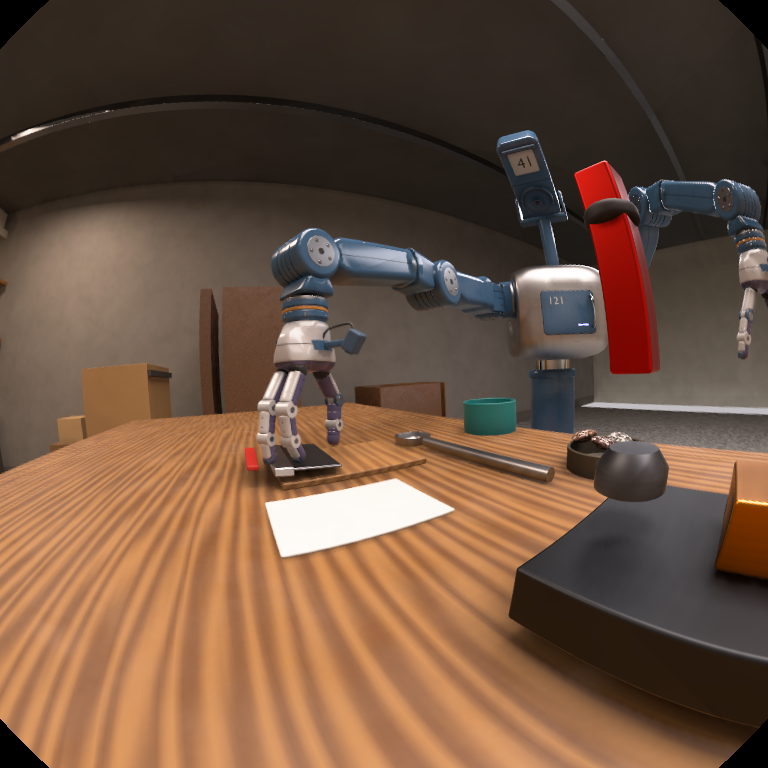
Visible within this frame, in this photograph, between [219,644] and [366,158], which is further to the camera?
[366,158]

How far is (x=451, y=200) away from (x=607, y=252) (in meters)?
4.336

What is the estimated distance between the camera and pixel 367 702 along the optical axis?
6.7 cm

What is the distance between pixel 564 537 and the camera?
10.3 cm

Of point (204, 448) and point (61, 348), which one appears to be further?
point (61, 348)

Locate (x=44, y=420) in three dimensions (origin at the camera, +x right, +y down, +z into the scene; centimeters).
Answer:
(-353.2, 38.0, 175.4)

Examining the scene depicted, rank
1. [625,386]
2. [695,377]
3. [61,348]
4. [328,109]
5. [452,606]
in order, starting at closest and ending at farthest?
1. [452,606]
2. [328,109]
3. [61,348]
4. [695,377]
5. [625,386]

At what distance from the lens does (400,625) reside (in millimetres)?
111

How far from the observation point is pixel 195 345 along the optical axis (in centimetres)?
260.6

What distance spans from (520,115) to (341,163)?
1.915 meters

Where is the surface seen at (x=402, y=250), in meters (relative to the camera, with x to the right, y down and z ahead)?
(0.031, -0.227, 0.488)

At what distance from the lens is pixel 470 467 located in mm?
344

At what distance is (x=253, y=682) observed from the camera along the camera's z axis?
7.1 cm

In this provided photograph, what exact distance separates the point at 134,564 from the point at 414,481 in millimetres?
271

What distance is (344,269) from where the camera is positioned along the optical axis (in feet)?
1.271

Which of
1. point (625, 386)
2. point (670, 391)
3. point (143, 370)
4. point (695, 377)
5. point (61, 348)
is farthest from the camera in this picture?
point (625, 386)

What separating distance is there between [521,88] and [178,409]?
4.260 metres

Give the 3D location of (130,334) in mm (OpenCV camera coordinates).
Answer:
(-2499, -488, 2276)

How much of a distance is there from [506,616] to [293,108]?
279.1 cm

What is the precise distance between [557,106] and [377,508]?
3298 millimetres

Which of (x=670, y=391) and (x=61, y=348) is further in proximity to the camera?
(x=670, y=391)

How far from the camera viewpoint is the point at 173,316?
2.489m

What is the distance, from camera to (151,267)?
7.683ft
